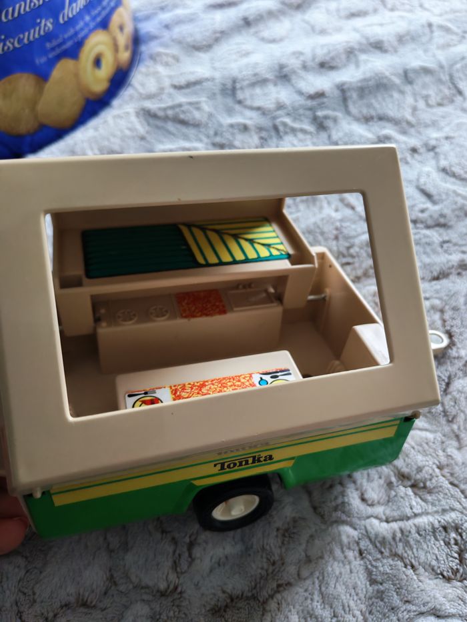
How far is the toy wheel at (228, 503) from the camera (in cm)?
29.0
